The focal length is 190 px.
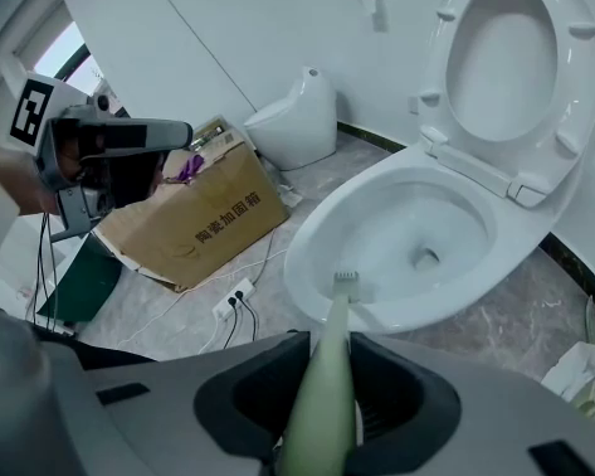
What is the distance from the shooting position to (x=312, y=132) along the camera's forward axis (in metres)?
1.181

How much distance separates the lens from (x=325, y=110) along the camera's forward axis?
108.4 cm

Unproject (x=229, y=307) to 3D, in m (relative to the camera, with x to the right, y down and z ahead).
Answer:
(-0.301, 0.299, 0.798)

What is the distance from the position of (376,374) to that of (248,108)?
1973 mm

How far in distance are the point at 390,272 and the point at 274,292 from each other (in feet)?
1.626

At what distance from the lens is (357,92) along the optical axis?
3.459ft

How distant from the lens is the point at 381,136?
1.098 metres

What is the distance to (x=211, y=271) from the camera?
1020 millimetres

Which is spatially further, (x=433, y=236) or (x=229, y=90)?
(x=229, y=90)

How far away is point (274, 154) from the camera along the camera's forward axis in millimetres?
1330

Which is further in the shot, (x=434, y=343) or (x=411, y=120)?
(x=411, y=120)

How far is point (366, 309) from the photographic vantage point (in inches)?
8.71

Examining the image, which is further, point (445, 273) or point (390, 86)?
point (390, 86)

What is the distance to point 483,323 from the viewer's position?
0.381 meters

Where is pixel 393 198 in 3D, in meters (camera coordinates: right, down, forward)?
(0.246, -0.106, 0.447)

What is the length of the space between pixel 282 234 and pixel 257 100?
134.7 cm

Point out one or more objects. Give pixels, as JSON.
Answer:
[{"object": "pale green toilet brush", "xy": [312, 443]}]

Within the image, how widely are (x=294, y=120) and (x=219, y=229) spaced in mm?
805
